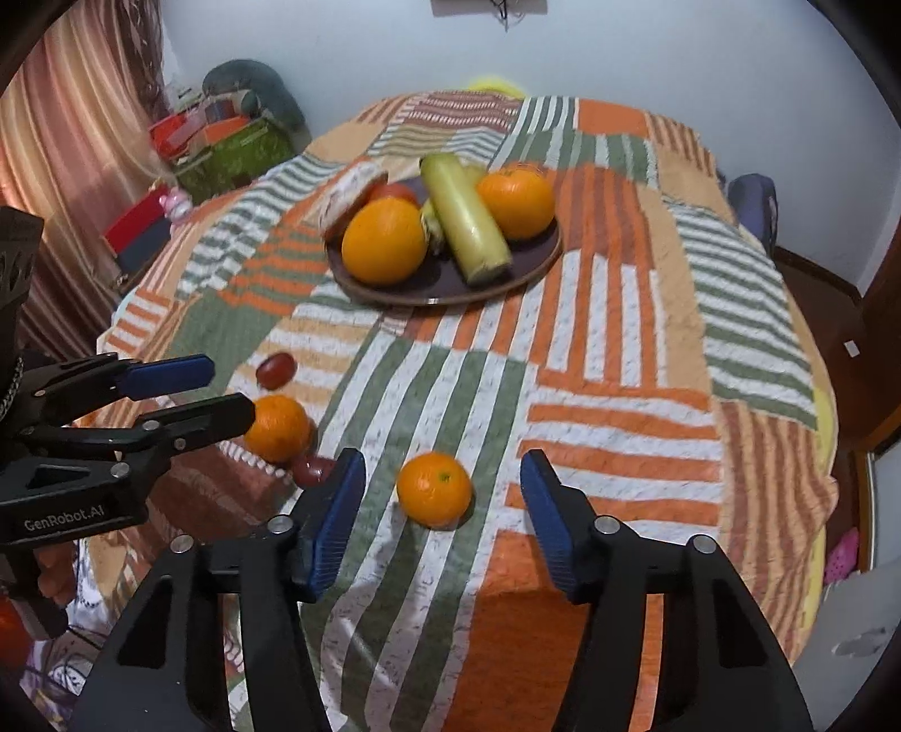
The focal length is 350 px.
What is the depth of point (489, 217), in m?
0.22
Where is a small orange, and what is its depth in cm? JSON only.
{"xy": [434, 489], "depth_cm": 14.0}
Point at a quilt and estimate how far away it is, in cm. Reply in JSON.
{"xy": [592, 393], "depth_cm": 18.6}
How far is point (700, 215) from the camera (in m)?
0.28
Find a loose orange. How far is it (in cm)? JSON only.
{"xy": [276, 428], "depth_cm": 16.0}
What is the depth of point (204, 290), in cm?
28.1
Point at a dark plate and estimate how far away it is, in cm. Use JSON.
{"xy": [440, 298], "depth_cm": 22.0}
